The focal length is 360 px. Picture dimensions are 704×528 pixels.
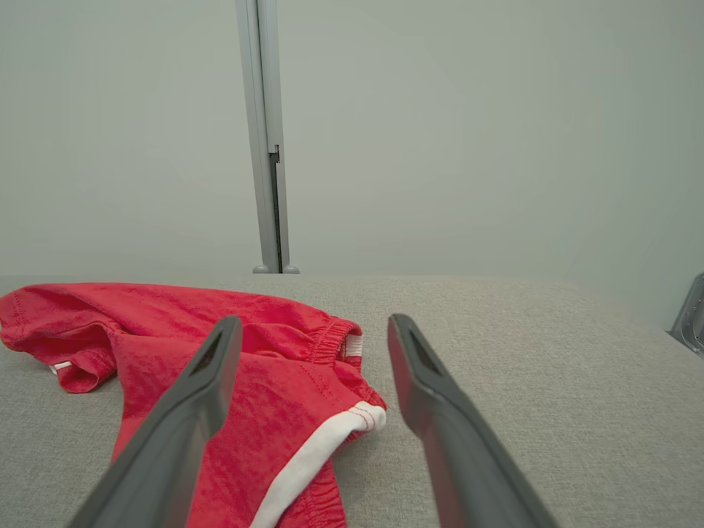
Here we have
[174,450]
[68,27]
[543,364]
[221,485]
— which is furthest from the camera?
[68,27]

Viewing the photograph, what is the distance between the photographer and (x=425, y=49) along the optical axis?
652 millimetres

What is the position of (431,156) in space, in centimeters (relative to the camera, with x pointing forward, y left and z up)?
(72.8, -15.2, 20.8)

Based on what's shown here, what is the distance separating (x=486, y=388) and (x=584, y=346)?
0.424ft

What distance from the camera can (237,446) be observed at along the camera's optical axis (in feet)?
0.615

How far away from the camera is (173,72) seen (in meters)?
0.645

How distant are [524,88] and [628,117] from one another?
202mm

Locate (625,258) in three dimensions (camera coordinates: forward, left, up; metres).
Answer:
(0.825, -0.571, 0.012)

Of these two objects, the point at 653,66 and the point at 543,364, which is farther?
the point at 653,66

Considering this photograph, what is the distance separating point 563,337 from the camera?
0.369m

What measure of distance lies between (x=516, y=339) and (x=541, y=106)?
0.525 meters

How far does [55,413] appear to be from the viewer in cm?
23.3

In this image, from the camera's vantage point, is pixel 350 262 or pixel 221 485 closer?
pixel 221 485

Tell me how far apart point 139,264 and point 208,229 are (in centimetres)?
19.6

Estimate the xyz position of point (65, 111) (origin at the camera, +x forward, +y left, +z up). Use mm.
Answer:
(659, 576, 309)

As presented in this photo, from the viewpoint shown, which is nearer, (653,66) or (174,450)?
(174,450)

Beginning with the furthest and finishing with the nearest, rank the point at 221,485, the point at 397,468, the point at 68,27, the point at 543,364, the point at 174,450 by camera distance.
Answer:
the point at 68,27 → the point at 543,364 → the point at 397,468 → the point at 221,485 → the point at 174,450

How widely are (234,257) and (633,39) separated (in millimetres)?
845

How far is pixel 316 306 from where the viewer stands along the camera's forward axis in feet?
1.293

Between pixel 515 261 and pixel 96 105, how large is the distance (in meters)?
0.921

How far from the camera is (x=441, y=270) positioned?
2.713 feet

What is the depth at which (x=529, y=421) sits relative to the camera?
263 mm

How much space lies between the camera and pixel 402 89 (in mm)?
677
